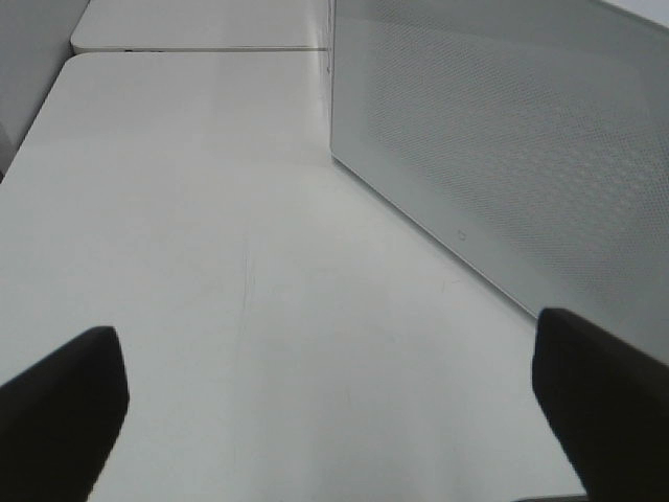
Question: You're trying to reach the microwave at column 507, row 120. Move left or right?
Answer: Right, that's it.

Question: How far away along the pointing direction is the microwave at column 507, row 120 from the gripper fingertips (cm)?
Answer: That'd be 25.3 cm.

